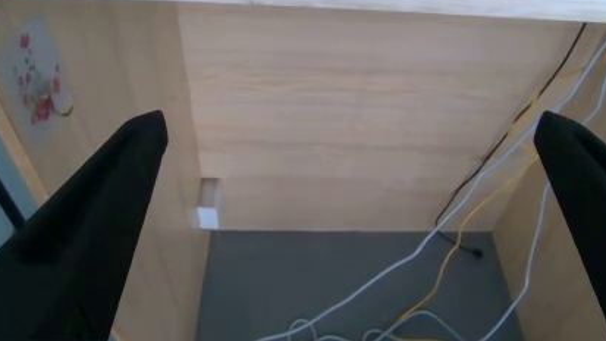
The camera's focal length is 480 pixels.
I want to know how far the surface at (298,275) is from the camera.
1.202m or so.

How far is the surface at (517,209) from where the picture was taken?
I'd estimate 1.143m.

Checking: how far is the surface at (517,209) from the surface at (326,338)?
Somewhere around 0.539m.

Camera distance of the surface at (373,241)?
Maybe 1.258m.

how far away is the surface at (326,338) from the camera in this shot
About 1.116m from the camera.

Looking at this photo, is the surface at (540,256) farther from the camera than the surface at (559,75)? (Y/N)
Y.

What's the range from the camera to the surface at (404,128)?
Approximately 0.999m.

